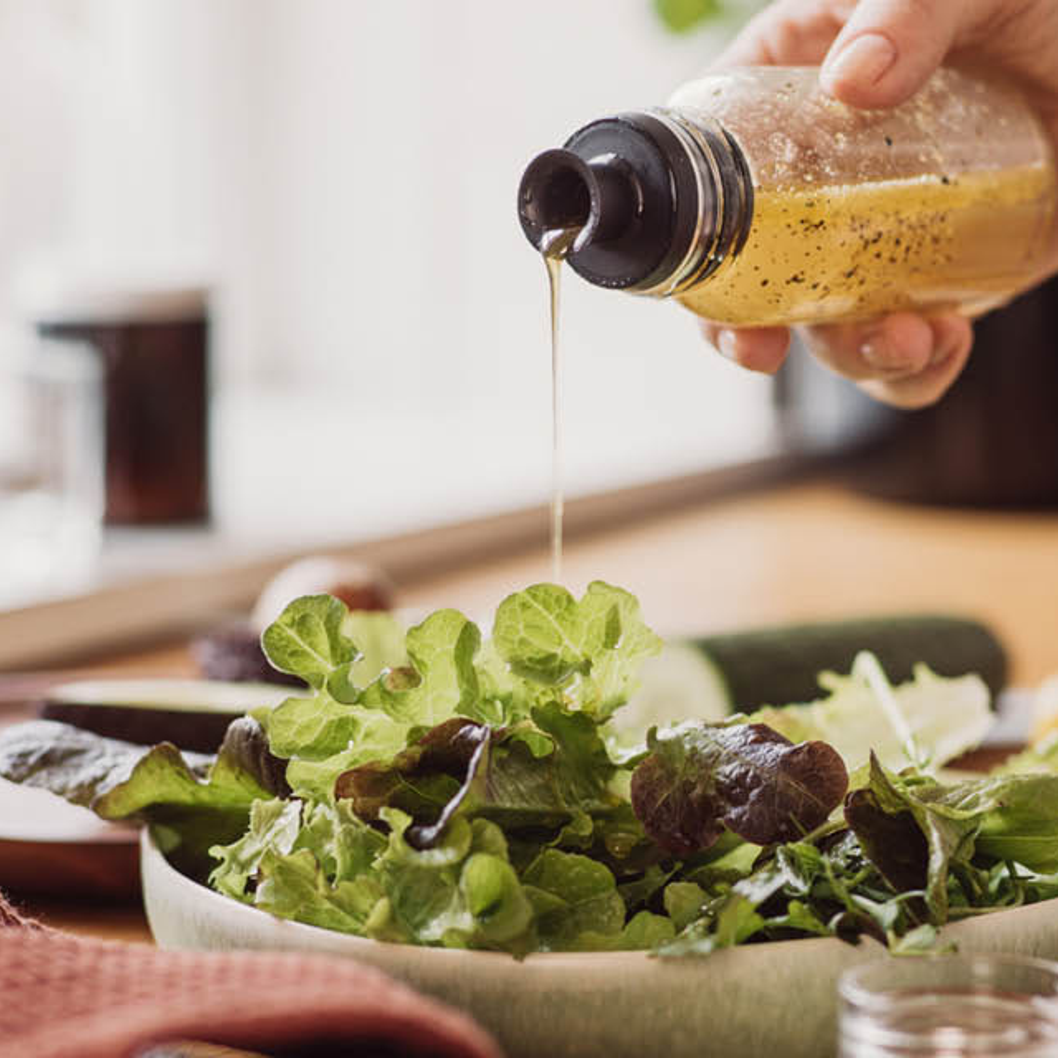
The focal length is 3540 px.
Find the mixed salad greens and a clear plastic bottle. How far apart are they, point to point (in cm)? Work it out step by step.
Mixed salad greens: pixel (610, 799), depth ≈ 79.8 cm
Clear plastic bottle: pixel (804, 200), depth ≈ 87.2 cm
Difference in the image plane ≈ 14.9 cm
Depth difference = 87.2 − 79.8 = 7.4 cm
Distance = √(difference in the image plane² + depth difference²) = √(14.9² + 7.4²) = 16.6 cm
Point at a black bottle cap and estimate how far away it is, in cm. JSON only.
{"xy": [615, 200], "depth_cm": 82.9}
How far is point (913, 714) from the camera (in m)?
0.96
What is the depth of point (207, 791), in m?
0.83
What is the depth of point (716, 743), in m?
0.78
